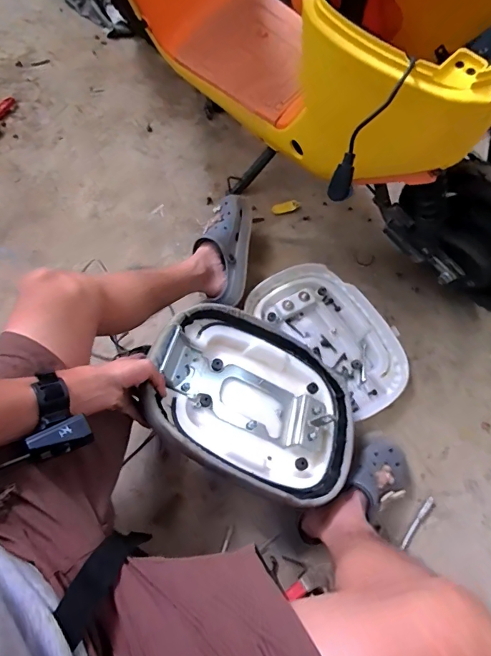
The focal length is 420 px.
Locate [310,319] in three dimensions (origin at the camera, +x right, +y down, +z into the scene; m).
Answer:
(0.143, -0.020, 0.958)

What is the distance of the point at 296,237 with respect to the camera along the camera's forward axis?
3.475ft

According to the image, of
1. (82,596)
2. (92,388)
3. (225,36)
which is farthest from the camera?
(225,36)

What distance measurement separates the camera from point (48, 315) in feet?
1.83

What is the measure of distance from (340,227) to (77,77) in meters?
0.84

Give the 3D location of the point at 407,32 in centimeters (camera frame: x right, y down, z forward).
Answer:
(29.2, -53.6, 78.3)

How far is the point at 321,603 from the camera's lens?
0.41 metres

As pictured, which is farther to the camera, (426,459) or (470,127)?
(426,459)

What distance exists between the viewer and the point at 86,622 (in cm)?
36.6

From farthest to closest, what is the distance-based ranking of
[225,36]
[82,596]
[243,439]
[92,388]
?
[225,36] → [243,439] → [92,388] → [82,596]

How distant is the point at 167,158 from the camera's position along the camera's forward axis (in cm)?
109.6

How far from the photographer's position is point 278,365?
76.4 cm

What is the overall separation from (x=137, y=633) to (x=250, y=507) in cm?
40.5

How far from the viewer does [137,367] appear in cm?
56.5

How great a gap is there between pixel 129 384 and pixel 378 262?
72.3 cm

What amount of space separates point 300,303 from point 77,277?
49.7cm

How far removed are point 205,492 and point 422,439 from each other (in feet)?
1.45

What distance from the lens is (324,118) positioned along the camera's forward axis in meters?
0.82

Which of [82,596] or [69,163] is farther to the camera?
[69,163]

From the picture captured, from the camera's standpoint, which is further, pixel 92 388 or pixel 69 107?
pixel 69 107

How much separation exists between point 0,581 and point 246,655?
8.50 inches

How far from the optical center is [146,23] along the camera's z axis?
90.7 centimetres

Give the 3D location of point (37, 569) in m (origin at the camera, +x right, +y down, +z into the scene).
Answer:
(-0.192, 0.221, 0.379)
